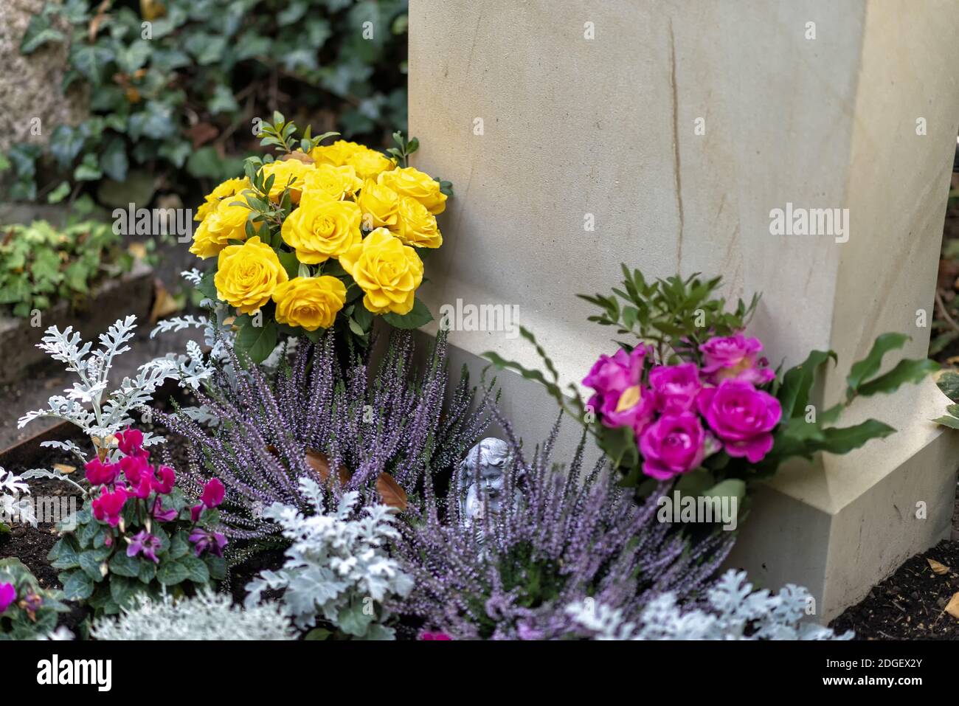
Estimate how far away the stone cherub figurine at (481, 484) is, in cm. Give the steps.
Edges: (490, 437), (473, 521)
Actual span ≈ 22.0 cm
Span in the image = √((490 − 473)² + (521 − 437)²) = 86 px
Focal length ≈ 1040 px
Depth = focal length × actual span ÷ span in the image = 1040 × 22.0 ÷ 86 = 266.0 cm
